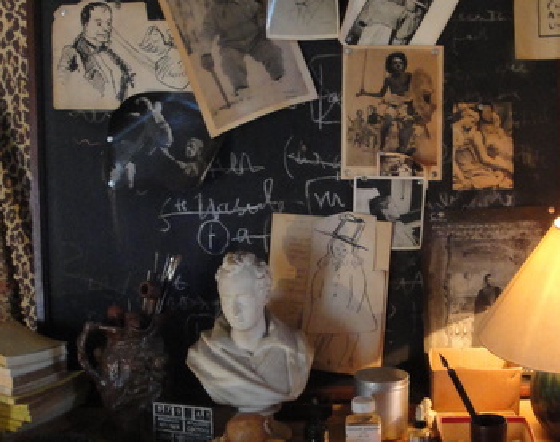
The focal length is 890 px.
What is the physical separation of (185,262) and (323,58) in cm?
50

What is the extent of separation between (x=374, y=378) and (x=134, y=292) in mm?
547

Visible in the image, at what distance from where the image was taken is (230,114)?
5.94ft

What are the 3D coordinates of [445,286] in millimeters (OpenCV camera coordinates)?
(344, 136, 1843)

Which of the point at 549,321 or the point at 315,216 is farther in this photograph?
the point at 315,216

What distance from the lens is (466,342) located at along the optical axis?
6.08 ft

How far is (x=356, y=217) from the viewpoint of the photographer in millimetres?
1837

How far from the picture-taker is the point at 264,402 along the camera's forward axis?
66.9 inches

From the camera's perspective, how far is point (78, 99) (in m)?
1.85

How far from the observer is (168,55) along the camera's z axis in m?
1.82

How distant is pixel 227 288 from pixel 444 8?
710 millimetres

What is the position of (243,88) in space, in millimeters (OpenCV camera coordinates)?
(-73, -264, 1809)

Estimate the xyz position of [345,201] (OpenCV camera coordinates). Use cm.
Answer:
(13, -4, 184)

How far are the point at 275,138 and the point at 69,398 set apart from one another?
0.67 m

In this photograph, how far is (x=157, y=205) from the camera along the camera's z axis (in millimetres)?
1857

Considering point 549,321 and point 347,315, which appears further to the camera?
point 347,315

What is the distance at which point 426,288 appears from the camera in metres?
1.85

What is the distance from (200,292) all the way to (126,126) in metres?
0.37

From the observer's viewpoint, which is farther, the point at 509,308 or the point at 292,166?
the point at 292,166

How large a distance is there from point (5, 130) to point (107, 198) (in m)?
0.27

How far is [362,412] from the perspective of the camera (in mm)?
1612
